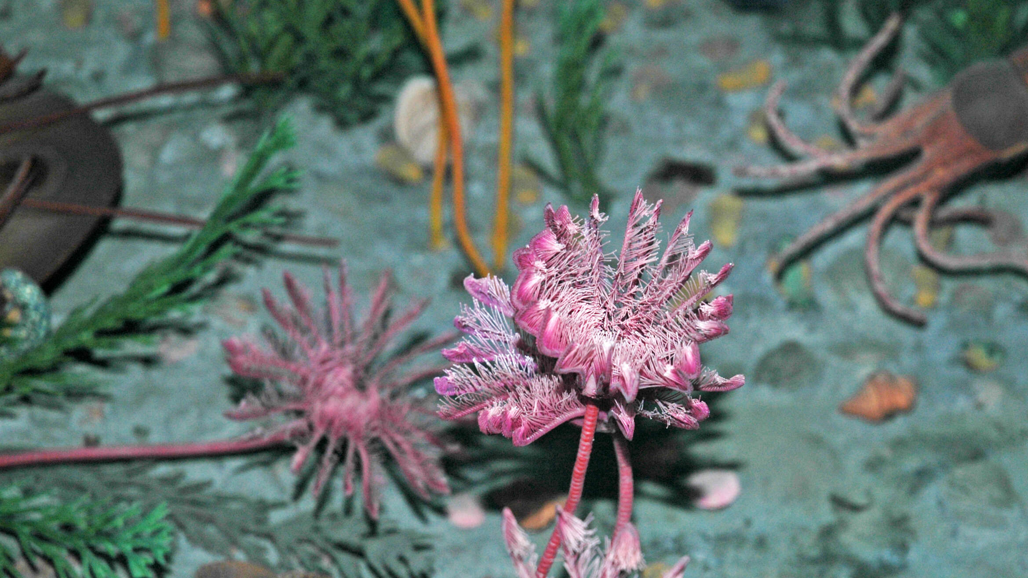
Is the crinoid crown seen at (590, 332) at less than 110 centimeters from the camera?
yes
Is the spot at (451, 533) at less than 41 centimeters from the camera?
no
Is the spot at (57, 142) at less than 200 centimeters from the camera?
yes
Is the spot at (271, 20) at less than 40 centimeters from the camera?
no
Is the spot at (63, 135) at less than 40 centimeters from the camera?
no
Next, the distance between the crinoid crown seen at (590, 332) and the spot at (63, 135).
around 314 millimeters
